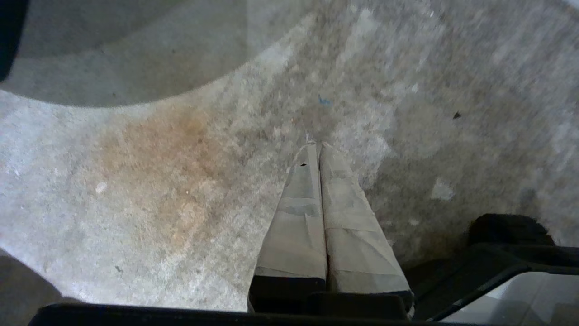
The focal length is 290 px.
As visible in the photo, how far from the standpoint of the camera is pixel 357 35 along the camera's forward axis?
20.06 inches

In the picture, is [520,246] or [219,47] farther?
[219,47]

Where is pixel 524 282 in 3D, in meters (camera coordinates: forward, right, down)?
(0.300, 0.244, 0.117)

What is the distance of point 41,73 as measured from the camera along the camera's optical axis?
552 millimetres

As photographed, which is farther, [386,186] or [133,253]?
[133,253]

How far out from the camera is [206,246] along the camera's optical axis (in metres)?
0.576

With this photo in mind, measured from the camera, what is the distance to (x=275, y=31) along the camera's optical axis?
51.7 cm

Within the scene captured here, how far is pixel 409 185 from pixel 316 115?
0.215 metres

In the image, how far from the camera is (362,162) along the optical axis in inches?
21.18

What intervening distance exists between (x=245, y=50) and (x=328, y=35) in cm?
15.0

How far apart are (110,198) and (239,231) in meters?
0.264

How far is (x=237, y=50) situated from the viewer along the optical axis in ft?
1.721

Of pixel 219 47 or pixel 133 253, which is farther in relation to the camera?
pixel 133 253

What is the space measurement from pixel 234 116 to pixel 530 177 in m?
0.549

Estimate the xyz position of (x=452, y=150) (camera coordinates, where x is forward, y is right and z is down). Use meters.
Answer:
(0.526, 0.297, -0.033)

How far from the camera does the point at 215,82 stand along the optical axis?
534 millimetres

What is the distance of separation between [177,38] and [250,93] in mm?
165

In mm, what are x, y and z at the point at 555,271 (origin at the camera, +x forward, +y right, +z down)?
(297, 274, 105)

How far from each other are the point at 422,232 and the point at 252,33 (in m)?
0.482

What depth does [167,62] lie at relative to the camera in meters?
0.535

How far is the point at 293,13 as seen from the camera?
1.677 ft
